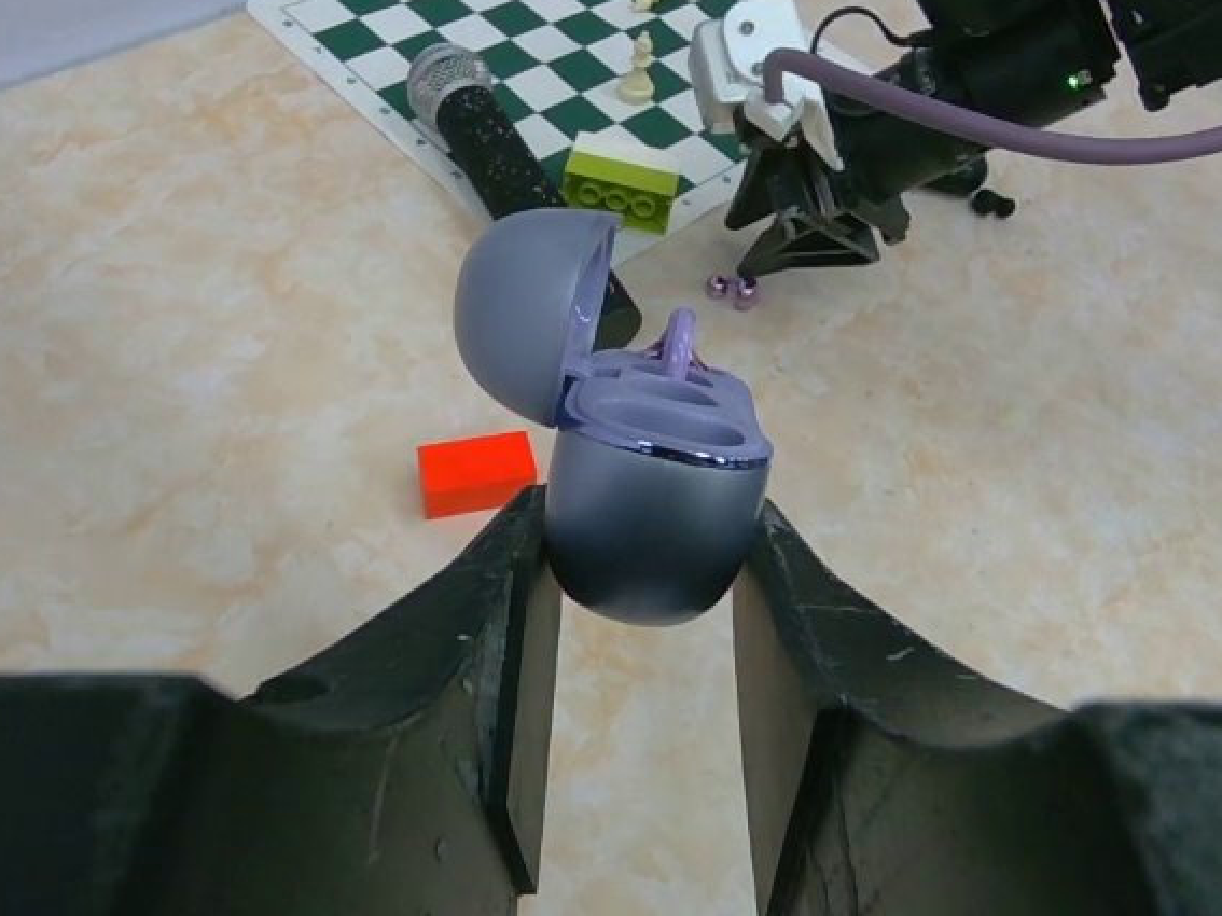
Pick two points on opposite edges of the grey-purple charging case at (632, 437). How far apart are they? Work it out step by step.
True size ≈ 5.3 cm
Edges: (535, 209), (706, 609)
Size in the image = sqrt((706 - 535)^2 + (609 - 209)^2) = 435 px
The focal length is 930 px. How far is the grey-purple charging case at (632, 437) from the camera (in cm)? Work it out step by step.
Distance from the camera = focal length * true size / size in the image = 930 * 5.3 / 435 = 11.3 cm
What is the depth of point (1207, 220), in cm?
64.5
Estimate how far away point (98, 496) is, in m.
0.404
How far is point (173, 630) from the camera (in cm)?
37.5
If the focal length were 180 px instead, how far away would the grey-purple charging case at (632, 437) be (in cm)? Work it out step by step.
Distance from the camera = focal length * true size / size in the image = 180 * 5.3 / 435 = 2.2 cm
